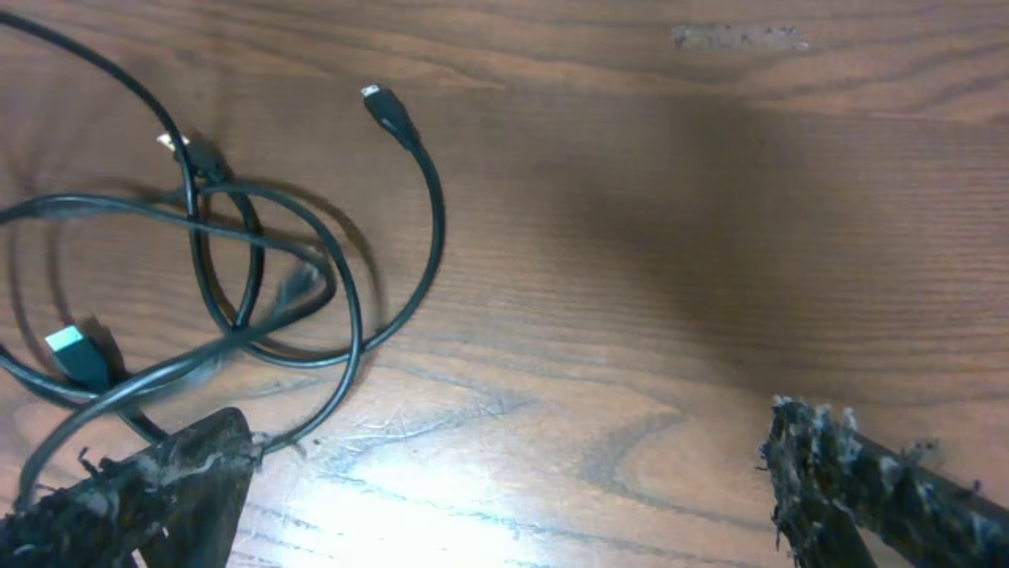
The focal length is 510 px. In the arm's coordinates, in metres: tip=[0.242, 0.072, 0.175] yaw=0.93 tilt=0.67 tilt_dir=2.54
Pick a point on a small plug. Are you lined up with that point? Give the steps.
Small plug: at (383, 104)
Where the gripper would land if it went straight down: (511, 427)
Error right in the image ≈ -0.076 m
Error up in the image ≈ 0.185 m
Image right, in the arm's axes = (cos(yaw), sin(yaw)) = (cos(0.93), sin(0.93)) = (0.598, 0.802)
Image up, in the arm's axes = (-sin(yaw), cos(yaw)) = (-0.802, 0.598)
Move = error right × image right + error up × image up = -0.076 × (0.598, 0.802) + 0.185 × (-0.802, 0.598) = (-0.194, 0.050) m
New position = tip + move = (0.242, 0.072) + (-0.194, 0.050) = (0.048, 0.122) m
Length of the move = √((-0.194)² + 0.050²) = 0.200 m
Lined up (within 0.02 m)? 0.200 ≥ 0.02, so no
